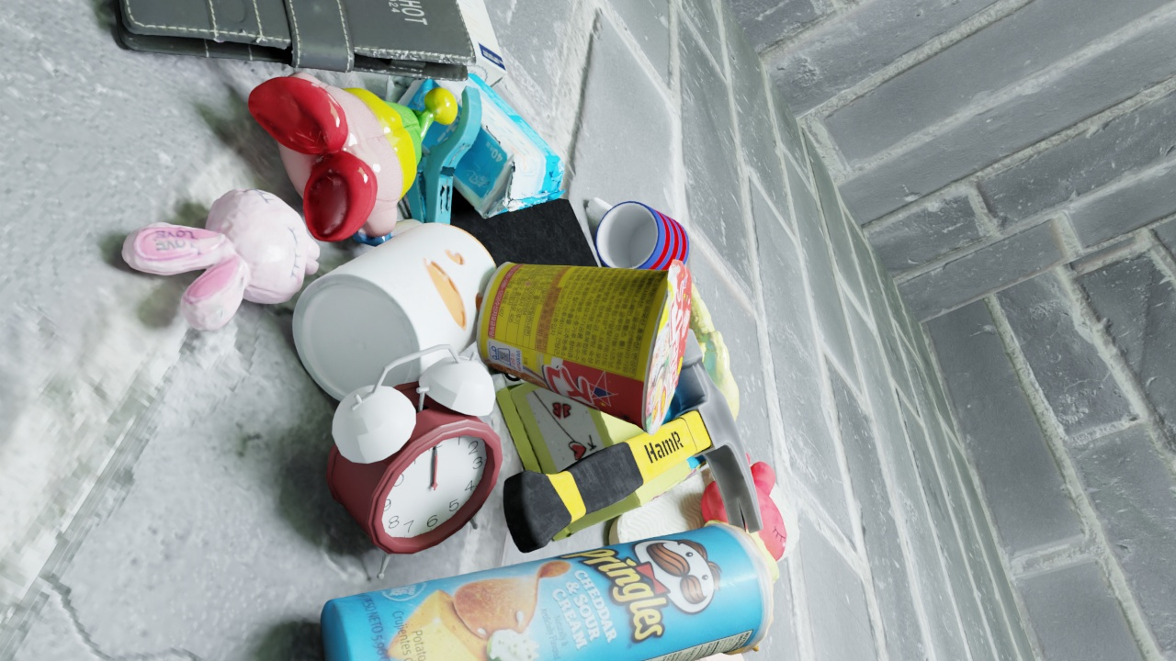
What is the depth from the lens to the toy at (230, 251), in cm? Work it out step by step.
Edges: (137, 270), (290, 205)
Actual size across the view: about 8.5 cm
Size in pixels = sqrt((290 - 137)^2 + (270 - 205)^2) = 166 px
Focal length: about 840 px
Distance from the camera = focal length * actual size / size in pixels = 840 * 8.5 / 166 = 43.0 cm
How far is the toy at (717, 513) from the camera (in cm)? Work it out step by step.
Edges: (753, 463), (776, 580)
Actual size across the view: about 10.1 cm
Size in pixels = sqrt((776 - 753)^2 + (580 - 463)^2) = 119 px
Distance from the camera = focal length * actual size / size in pixels = 840 * 10.1 / 119 = 71.3 cm
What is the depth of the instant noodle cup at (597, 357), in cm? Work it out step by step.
Edges: (477, 335), (689, 335)
Actual size across the view: about 12.9 cm
Size in pixels = 689 - 477 = 212 px
Distance from the camera = focal length * actual size / size in pixels = 840 * 12.9 / 212 = 51.1 cm
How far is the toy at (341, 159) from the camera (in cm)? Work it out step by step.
Edges: (247, 107), (459, 107)
Actual size across the view: about 13.4 cm
Size in pixels = 459 - 247 = 212 px
Distance from the camera = focal length * actual size / size in pixels = 840 * 13.4 / 212 = 53.1 cm
